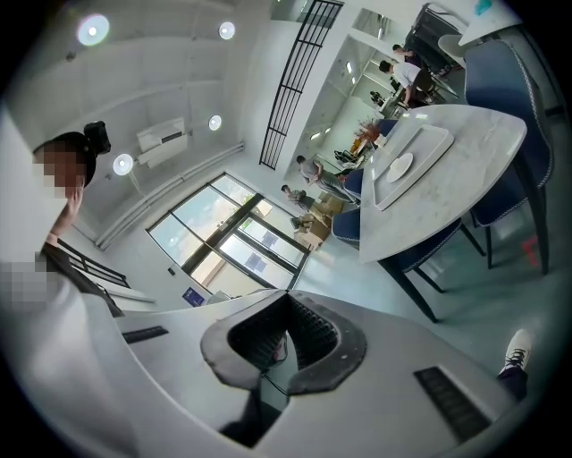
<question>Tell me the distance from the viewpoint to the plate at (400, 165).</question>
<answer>Around 0.4 m</answer>
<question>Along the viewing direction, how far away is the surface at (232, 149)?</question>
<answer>Around 4.6 m</answer>
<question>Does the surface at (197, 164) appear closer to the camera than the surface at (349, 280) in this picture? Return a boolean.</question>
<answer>False</answer>
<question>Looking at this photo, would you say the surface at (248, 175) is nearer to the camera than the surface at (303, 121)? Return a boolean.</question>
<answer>False</answer>
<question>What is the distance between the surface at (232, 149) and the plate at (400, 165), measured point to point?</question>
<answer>Around 5.6 m</answer>
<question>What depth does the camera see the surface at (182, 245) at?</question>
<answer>Around 2.9 m</answer>
